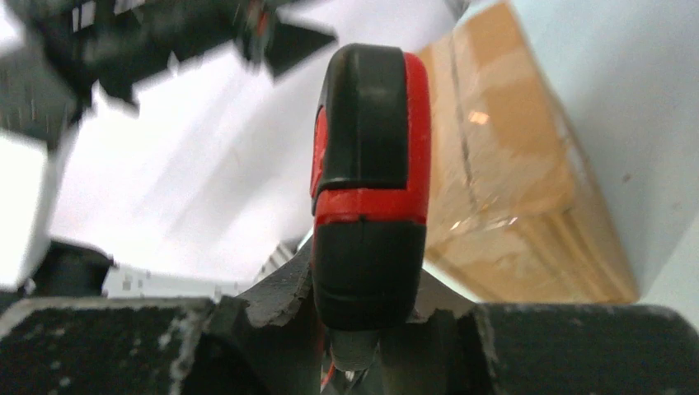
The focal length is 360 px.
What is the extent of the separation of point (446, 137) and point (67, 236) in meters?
0.667

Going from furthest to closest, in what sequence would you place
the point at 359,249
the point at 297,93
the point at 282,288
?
the point at 297,93 > the point at 282,288 > the point at 359,249

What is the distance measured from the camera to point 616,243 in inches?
14.09

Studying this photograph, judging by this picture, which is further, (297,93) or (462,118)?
(297,93)

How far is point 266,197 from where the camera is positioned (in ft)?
2.587

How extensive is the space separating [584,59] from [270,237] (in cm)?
68.5

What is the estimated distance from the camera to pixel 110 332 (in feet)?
0.110

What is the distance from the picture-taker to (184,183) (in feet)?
2.271

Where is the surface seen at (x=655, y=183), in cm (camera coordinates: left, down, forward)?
(-33.3, -1.6, 38.5)

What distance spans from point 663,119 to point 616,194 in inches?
4.29

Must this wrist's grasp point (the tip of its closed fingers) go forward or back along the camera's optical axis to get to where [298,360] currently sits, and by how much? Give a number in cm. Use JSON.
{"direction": "back", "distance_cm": 7.0}

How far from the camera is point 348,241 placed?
0.062m

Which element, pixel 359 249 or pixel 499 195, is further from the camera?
pixel 499 195

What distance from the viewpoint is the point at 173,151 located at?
2.181ft

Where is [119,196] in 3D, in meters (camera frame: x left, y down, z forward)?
(0.425, -0.003, 0.640)

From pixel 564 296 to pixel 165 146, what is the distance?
2.179ft

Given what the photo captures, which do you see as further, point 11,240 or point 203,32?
point 11,240

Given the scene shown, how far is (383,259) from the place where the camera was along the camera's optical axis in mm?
63

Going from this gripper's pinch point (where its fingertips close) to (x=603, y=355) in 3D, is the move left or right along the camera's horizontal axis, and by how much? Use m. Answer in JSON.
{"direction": "right", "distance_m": 0.023}

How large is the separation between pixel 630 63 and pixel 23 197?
70.5 cm

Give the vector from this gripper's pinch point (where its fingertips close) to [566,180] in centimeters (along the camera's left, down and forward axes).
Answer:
(-14.5, -3.0, 8.7)

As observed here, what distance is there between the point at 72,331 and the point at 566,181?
26.6 centimetres

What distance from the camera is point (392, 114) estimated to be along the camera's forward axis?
0.063 m

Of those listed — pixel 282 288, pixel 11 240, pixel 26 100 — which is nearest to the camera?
pixel 282 288

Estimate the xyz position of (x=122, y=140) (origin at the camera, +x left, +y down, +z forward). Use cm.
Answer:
(40.4, -10.1, 61.7)

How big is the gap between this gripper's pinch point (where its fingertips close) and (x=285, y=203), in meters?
0.685

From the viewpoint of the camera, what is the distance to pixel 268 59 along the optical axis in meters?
0.337
